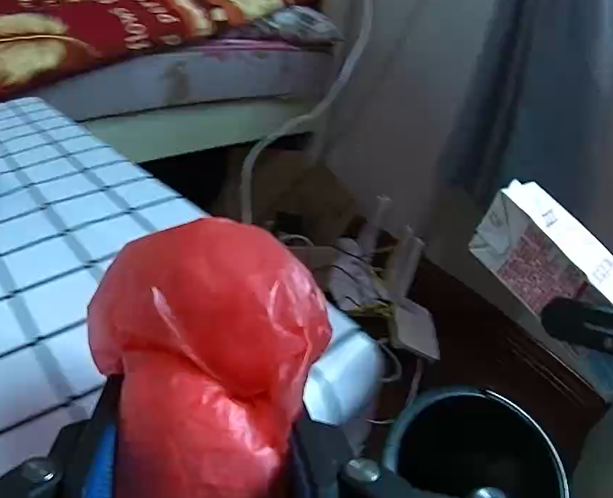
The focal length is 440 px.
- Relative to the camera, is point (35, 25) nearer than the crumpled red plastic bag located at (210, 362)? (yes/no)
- No
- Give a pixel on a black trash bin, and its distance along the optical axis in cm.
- (483, 461), 49.8cm
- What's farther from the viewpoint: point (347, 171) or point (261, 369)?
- Point (347, 171)
